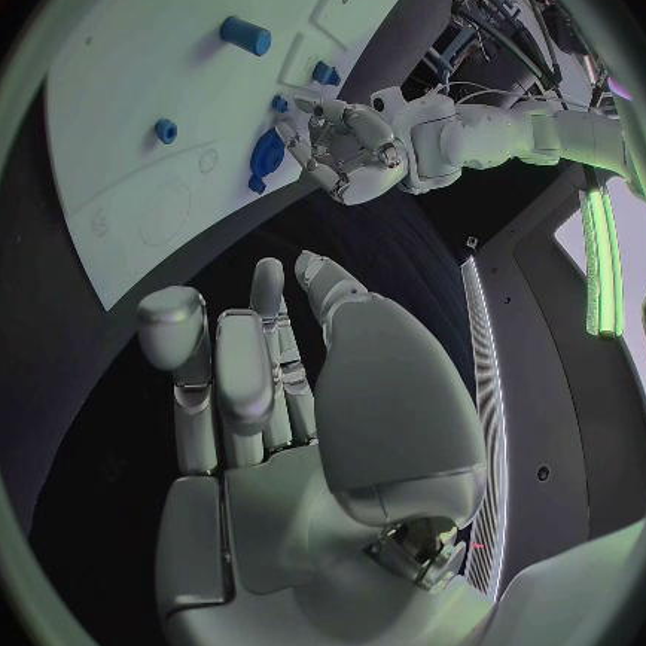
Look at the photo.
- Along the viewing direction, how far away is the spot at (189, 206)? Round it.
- 17 centimetres
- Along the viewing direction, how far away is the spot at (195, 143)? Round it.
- 13 centimetres
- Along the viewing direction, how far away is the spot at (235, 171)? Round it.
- 20 centimetres
